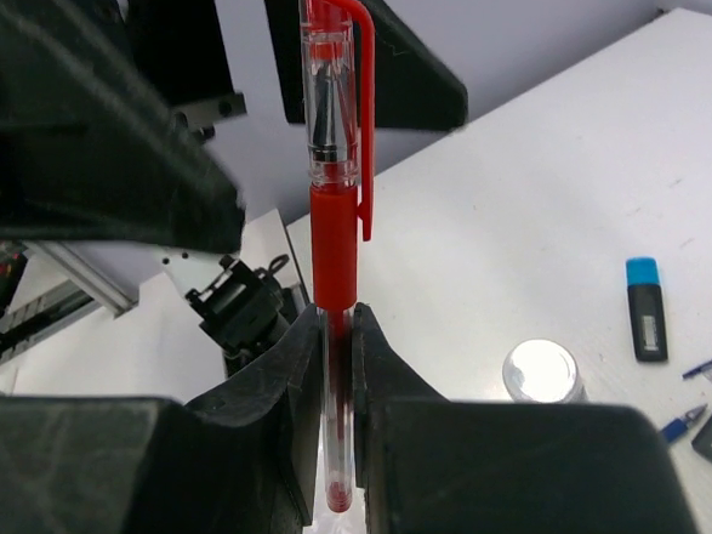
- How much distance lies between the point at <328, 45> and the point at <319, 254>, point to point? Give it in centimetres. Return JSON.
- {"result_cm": 4.3}
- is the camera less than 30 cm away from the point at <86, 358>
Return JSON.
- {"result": false}
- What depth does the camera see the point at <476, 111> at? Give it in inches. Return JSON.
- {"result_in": 30.9}
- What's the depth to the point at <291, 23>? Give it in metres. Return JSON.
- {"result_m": 0.158}
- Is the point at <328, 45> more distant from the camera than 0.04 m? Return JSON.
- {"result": true}
